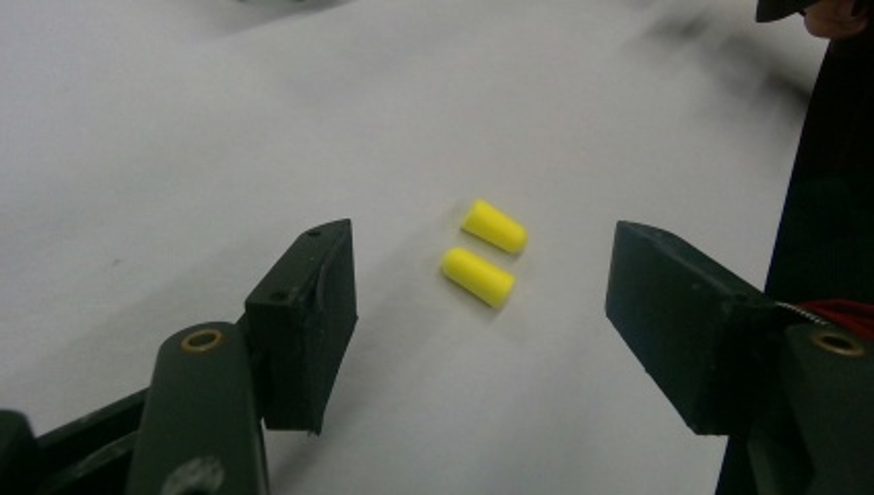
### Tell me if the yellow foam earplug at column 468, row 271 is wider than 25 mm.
no

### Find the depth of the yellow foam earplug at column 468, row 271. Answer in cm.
I'd say 15.1 cm.

